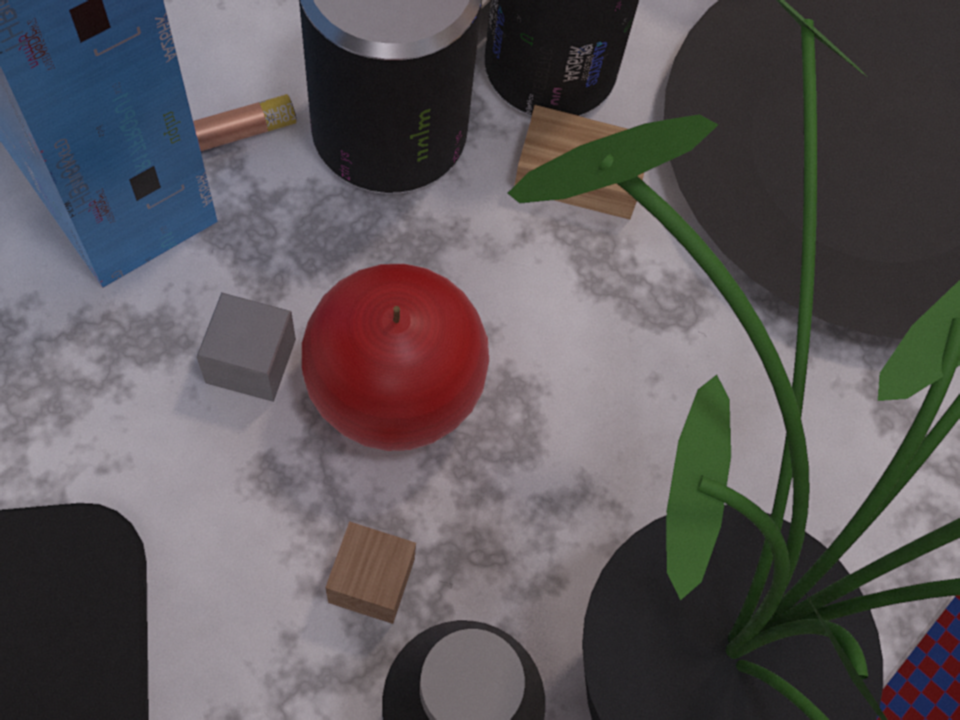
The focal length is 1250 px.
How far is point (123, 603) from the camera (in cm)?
49.1
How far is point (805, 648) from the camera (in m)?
0.421
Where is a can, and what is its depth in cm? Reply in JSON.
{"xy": [389, 87], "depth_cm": 50.3}
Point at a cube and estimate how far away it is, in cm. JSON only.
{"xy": [370, 572], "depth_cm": 48.5}
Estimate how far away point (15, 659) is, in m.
0.480
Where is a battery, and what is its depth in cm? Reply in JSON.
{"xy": [245, 122], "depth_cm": 57.8}
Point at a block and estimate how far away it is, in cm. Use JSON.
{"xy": [247, 346], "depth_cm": 51.5}
